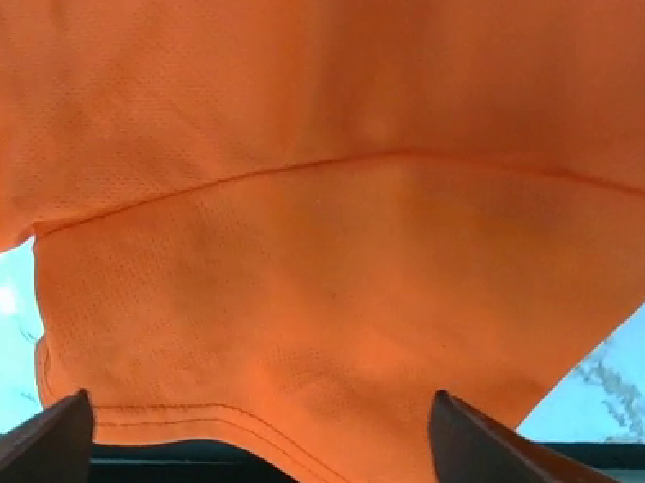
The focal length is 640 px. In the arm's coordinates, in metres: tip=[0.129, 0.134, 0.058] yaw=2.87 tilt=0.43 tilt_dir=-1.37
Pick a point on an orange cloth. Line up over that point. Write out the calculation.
Orange cloth: at (333, 172)
Spot straight below the gripper: (292, 316)
Gap right in the picture ≈ 0.011 m
Gap up in the picture ≈ 0.043 m
Picture right, in the arm's axes = (cos(yaw), sin(yaw)) = (cos(2.87), sin(2.87)) = (-0.963, 0.268)
Picture up, in the arm's axes = (-sin(yaw), cos(yaw)) = (-0.268, -0.963)
Move = gap right * picture right + gap up * picture up = 0.011 * (-0.963, 0.268) + 0.043 * (-0.268, -0.963) = (-0.022, -0.038) m
New position = tip + move = (0.129, 0.134) + (-0.022, -0.038) = (0.107, 0.096) m
Distance to move = sqrt((-0.022)^2 + (-0.038)^2) = 0.044 m
Lined up already (within 0.02 m)? 0.044 >= 0.02, so no
